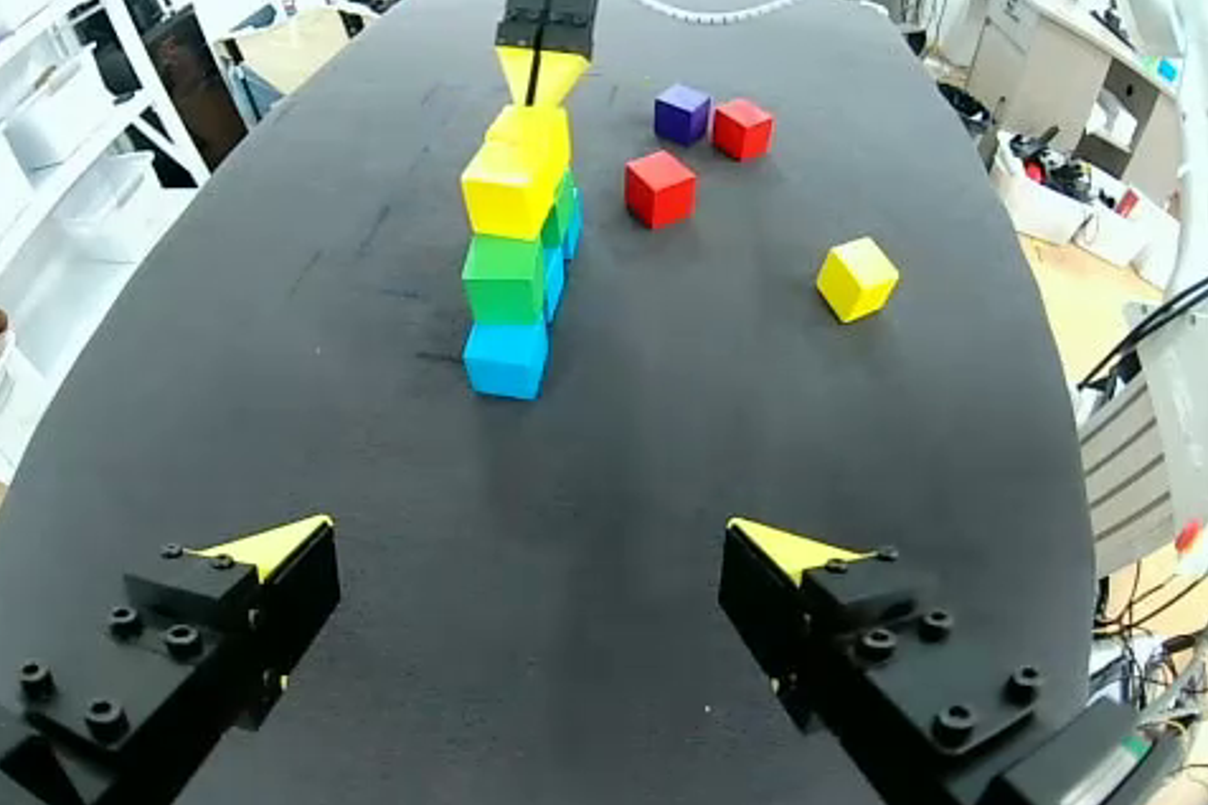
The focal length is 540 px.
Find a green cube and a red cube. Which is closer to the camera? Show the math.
Green cube: at (506, 270), depth: about 21.8 cm
Red cube: at (658, 181), depth: about 29.0 cm
Comparison: 21.8 < 29.0
Closer to the camera: green cube
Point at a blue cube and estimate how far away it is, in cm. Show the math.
Location: (506, 356)
Opposite edges: (465, 360), (544, 360)
Apparent span = 544 - 465 = 79 px
True span: about 3.4 cm
Distance = focal length * true span / apparent span = 540 * 3.4 / 79 = 23.2 cm
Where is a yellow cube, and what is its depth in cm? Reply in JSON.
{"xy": [853, 280], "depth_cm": 23.5}
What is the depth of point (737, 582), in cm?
9.5
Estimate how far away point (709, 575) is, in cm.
19.1
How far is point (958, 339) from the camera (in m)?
0.235
